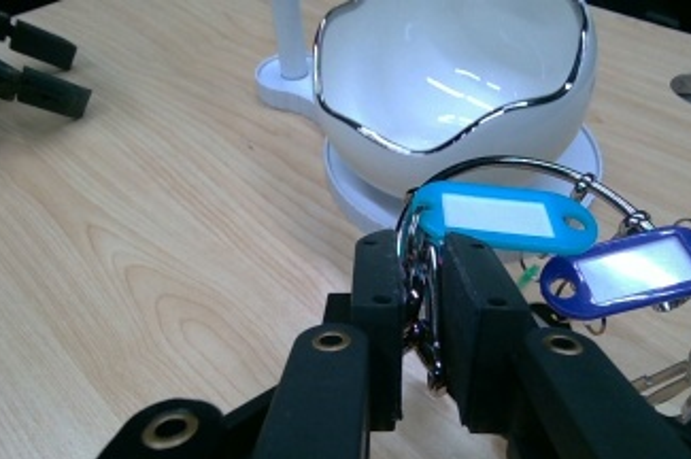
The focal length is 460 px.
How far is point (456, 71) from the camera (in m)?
0.285
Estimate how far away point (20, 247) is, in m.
0.257
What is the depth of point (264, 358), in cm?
21.2
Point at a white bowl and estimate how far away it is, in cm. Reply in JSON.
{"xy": [453, 79], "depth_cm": 28.3}
